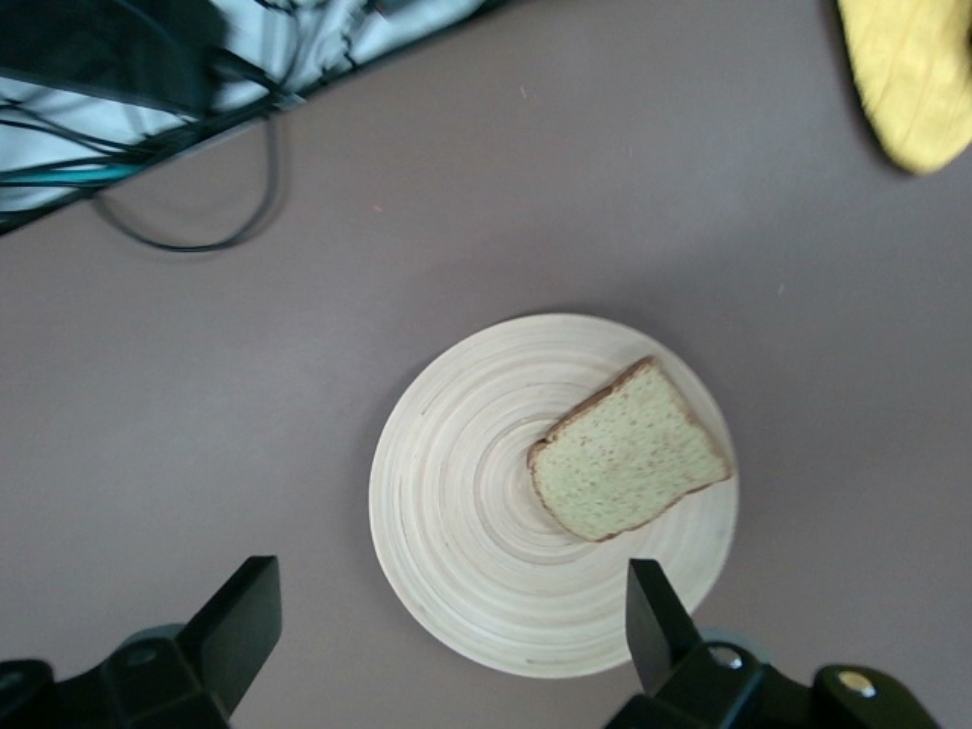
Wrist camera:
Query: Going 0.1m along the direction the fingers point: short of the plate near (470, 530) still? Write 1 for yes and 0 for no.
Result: 1
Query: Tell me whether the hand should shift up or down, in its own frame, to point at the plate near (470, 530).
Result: down
